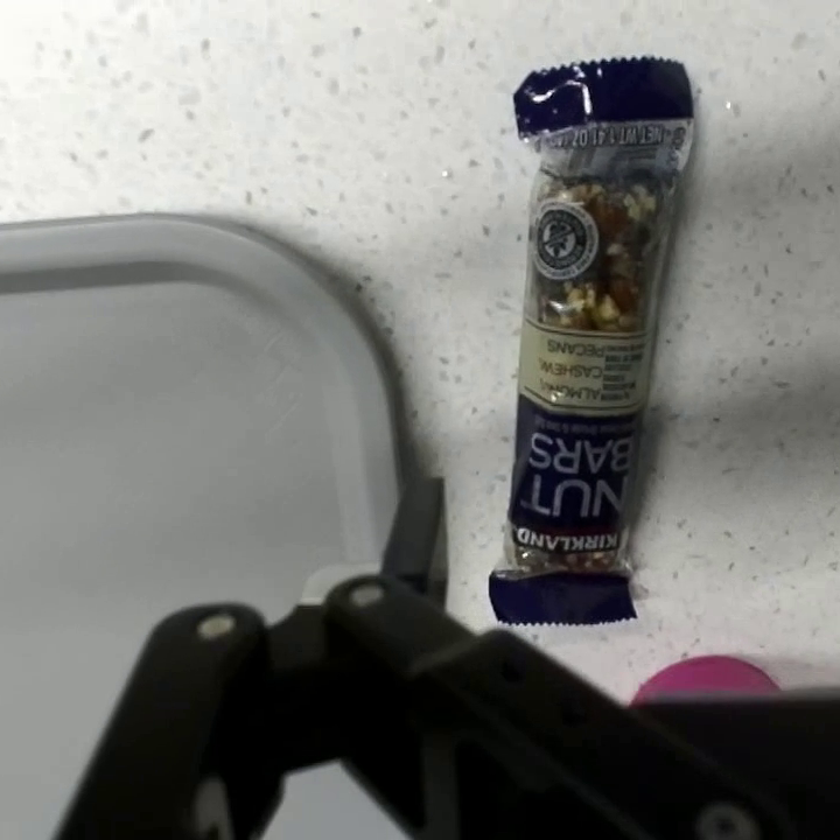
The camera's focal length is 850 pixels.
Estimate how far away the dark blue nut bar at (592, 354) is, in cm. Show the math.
True span ≈ 16.1 cm
Endpoints: (580, 625), (606, 58)
Apparent span = √((606 - 580)² + (625 - 58)²) = 568 px
Depth = focal length · true span / apparent span = 850 · 16.1 / 568 = 24.1 cm
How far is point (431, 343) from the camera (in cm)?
24.3
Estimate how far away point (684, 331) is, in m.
0.245
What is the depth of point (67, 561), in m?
0.259
